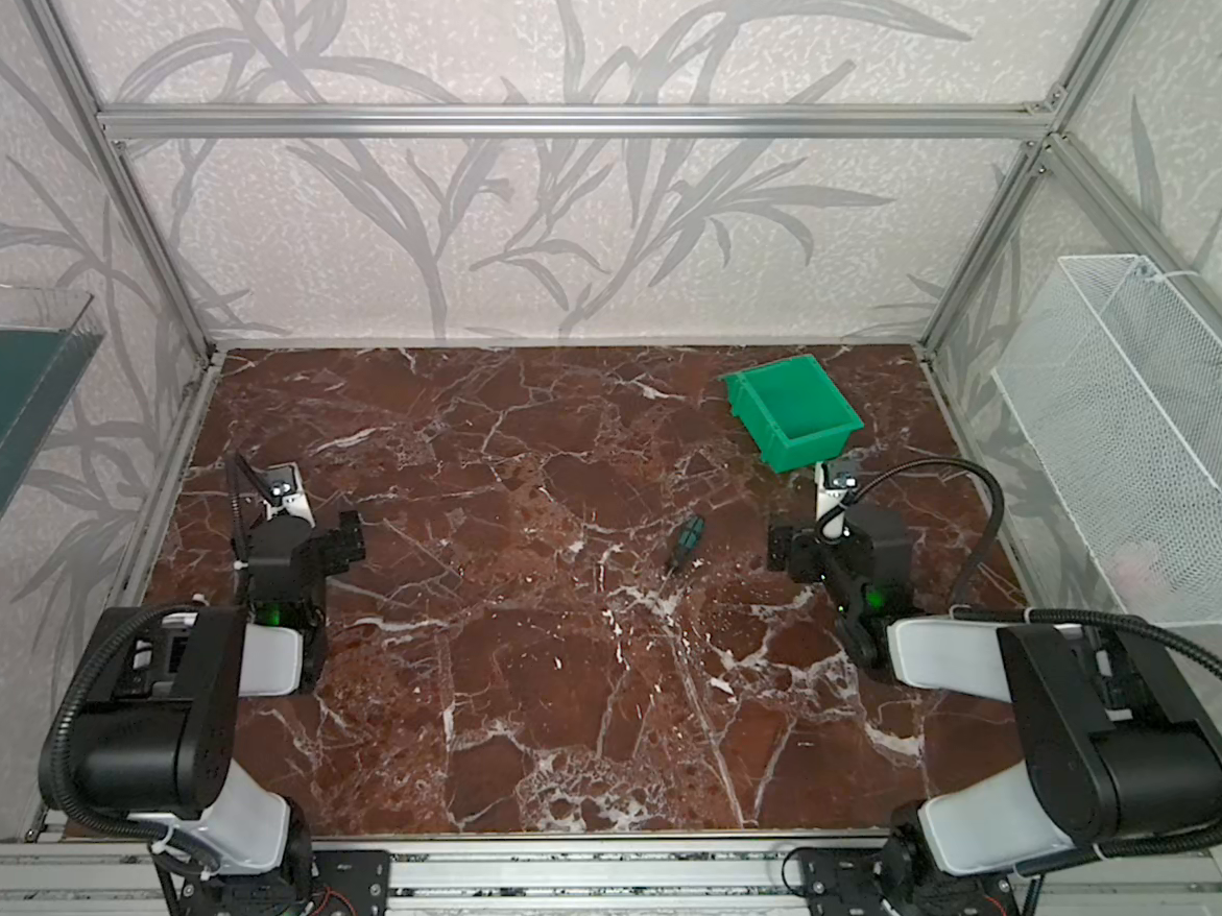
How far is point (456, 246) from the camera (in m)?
1.138
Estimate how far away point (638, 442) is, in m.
1.118
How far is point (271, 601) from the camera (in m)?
0.736
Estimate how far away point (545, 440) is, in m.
1.123
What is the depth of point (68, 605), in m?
0.940
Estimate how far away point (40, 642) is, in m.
0.883
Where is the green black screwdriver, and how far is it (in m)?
(694, 533), 0.997 m
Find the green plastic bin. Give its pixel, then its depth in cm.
(791, 411), 105.2 cm
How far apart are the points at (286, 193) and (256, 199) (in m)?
0.046
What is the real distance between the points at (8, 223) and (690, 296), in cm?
90.7
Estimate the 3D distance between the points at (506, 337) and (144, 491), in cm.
59.3
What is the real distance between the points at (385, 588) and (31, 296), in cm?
53.1
